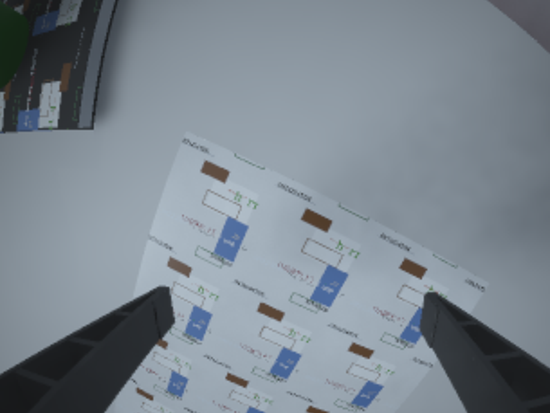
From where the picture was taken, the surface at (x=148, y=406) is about 22 cm away.
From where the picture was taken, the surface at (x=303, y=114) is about 17 cm away.
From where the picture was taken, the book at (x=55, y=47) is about 17 cm away.
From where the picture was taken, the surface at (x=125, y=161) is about 19 cm away.
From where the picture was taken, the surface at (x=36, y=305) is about 23 cm away.
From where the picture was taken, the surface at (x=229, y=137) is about 18 cm away.
